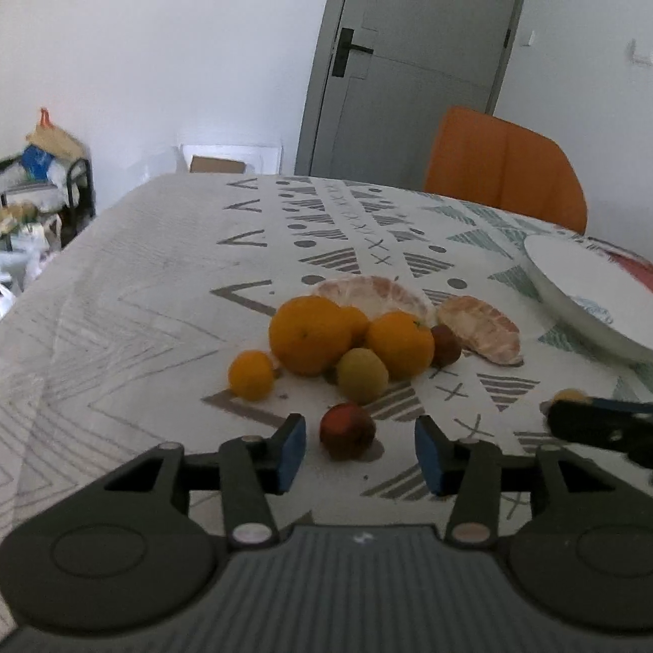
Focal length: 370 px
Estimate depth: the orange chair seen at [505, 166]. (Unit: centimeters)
79.4 centimeters
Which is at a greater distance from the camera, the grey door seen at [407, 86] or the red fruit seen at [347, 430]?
the grey door
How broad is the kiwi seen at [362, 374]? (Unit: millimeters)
25 millimeters
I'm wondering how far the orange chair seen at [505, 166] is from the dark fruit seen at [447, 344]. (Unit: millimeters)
767 millimeters
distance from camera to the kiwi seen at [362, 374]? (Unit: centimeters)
18.2 centimeters
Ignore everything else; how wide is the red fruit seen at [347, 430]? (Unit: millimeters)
24 millimeters
